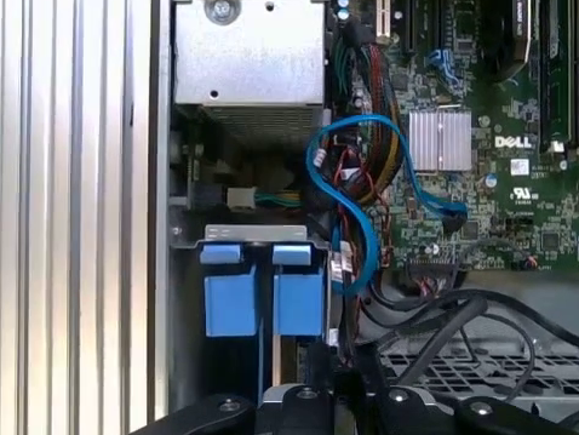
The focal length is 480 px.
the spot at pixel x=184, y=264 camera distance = 212 millimeters
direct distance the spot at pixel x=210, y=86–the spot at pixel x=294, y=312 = 101 millimeters
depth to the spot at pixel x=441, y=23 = 335 millimeters
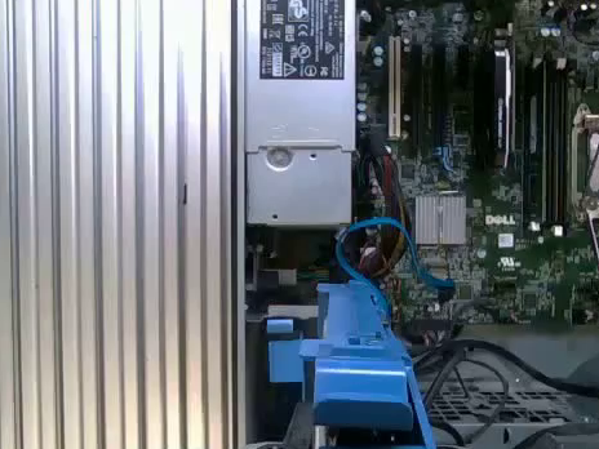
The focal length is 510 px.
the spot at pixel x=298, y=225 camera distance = 309 millimeters
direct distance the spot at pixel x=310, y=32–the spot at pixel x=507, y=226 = 252 millimeters
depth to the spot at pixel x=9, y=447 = 462 millimeters
